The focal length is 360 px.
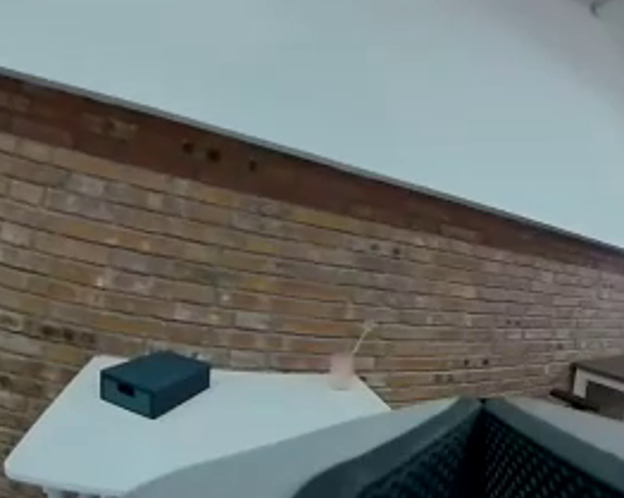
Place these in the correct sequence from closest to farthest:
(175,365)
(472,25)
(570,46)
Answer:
(175,365)
(472,25)
(570,46)

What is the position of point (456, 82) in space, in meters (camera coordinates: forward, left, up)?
(1.156, -0.482, 0.616)

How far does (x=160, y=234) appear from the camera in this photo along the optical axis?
1.11m

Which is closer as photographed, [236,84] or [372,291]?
[236,84]

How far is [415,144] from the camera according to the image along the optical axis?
1.13 metres

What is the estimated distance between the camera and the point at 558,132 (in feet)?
4.21

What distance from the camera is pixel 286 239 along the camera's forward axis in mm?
1189

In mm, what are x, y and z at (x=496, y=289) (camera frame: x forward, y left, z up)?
(1378, -760, -184)

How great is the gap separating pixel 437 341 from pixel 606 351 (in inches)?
49.39

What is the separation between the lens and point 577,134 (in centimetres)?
131.8

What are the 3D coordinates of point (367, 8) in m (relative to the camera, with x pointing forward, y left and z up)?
(1.072, -0.128, 0.797)

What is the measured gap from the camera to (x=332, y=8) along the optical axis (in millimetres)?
1047

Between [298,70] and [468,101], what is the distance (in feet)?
2.02

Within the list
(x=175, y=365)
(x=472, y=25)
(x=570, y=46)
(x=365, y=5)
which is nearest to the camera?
(x=175, y=365)

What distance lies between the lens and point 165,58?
3.136 ft

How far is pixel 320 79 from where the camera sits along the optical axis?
41.35 inches

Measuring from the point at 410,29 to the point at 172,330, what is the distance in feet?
4.02

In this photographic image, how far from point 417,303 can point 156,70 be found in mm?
1108

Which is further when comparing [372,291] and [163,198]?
[372,291]

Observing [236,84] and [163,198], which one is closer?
[236,84]

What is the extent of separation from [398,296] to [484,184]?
0.52 meters

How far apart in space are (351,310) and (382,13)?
3.349 ft

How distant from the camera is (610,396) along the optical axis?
1583mm
